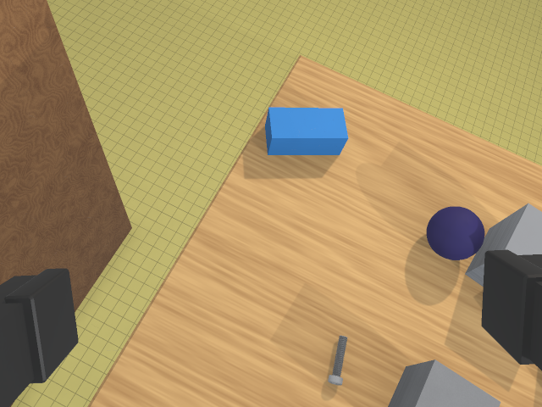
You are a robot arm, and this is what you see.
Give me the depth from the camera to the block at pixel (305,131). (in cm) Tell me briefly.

Maybe 34.8 cm.

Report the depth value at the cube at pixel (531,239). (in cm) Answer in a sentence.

The cube at pixel (531,239) sits about 30.8 cm away.

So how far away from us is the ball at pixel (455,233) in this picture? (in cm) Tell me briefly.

About 31.6 cm.

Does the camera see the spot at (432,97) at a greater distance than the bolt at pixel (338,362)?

yes

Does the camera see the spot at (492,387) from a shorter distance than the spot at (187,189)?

yes

